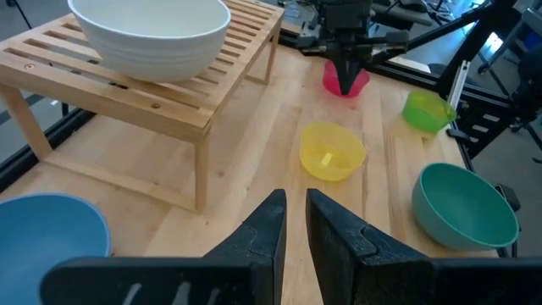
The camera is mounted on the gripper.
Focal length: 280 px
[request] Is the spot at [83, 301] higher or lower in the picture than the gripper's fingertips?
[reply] The spot at [83, 301] is lower in the picture.
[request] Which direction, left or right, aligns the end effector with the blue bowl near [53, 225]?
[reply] I'd say left.
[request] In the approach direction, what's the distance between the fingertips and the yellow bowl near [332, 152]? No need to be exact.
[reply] Roughly 16 inches.
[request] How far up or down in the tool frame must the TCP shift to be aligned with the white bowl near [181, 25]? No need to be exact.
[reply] The up/down offset of the white bowl near [181, 25] from the tool axis, in the gripper's frame, is 4 inches up.
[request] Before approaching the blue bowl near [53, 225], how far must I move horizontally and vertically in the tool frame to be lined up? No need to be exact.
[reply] The alignment correction needed for the blue bowl near [53, 225] in the gripper's frame is 10 inches to the left and 5 inches down.
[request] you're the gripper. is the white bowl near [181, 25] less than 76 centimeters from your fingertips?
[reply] yes
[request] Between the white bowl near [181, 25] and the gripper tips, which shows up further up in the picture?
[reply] In the picture, the white bowl near [181, 25] appears further up.
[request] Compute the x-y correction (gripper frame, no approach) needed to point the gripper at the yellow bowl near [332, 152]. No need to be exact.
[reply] Go 4 inches to the right and 5 inches down.
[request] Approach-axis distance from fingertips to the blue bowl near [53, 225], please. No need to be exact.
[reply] 6 inches ahead.
